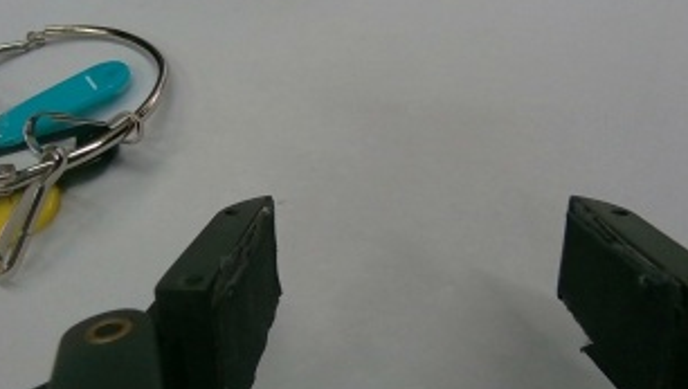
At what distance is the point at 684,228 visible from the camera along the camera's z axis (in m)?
0.123

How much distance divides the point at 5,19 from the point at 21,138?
0.075m

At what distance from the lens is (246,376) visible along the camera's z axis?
7.3 cm

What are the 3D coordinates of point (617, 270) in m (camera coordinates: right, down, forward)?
(0.043, 0.012, 0.074)

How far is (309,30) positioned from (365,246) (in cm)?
8.9

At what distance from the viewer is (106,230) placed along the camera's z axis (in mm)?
145

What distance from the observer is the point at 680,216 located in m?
0.125

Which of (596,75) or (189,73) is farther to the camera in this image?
(189,73)

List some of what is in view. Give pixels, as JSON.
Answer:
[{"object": "key ring", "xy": [23, 147]}]

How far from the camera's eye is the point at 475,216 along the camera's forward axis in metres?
0.133

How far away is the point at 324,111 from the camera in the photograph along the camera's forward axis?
158 millimetres

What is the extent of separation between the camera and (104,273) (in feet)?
0.453

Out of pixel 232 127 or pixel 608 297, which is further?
pixel 232 127

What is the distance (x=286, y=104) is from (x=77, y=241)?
74 mm

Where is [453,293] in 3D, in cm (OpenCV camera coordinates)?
(2.8, 2.5, 12.2)

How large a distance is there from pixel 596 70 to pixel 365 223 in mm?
92

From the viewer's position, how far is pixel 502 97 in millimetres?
153

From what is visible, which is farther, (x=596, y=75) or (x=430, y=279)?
(x=596, y=75)
